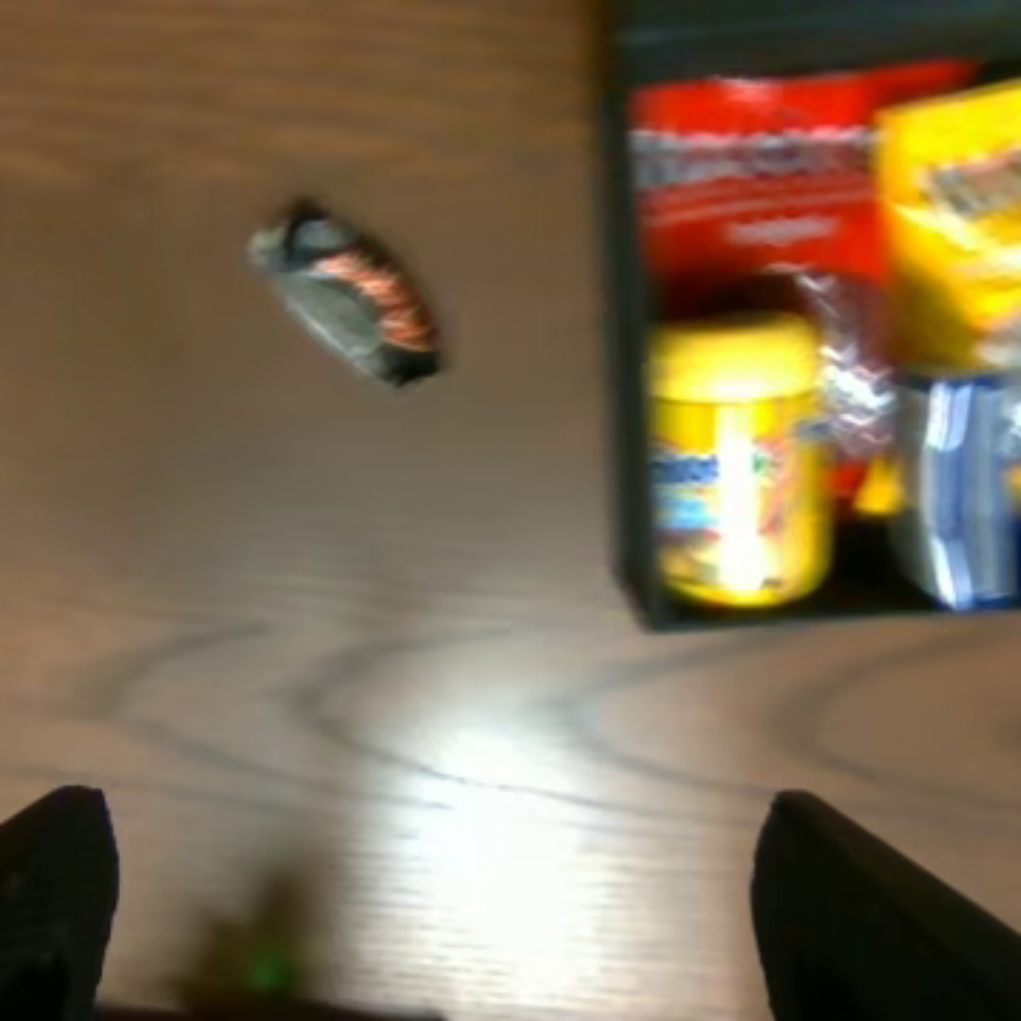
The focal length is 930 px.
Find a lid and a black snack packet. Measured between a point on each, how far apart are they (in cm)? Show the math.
Lid: pixel (744, 355), depth ≈ 28.0 cm
Black snack packet: pixel (347, 287), depth ≈ 34.7 cm
Gap across the image ≈ 13.2 cm
Depth gap = 34.7 - 28.0 = 6.7 cm
Straight-line distance = √(gap across the image² + depth gap²) = √(13.2² + 6.7²) = 14.8 cm
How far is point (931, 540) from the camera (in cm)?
29.0
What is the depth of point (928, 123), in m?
0.29
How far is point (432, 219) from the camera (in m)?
0.36
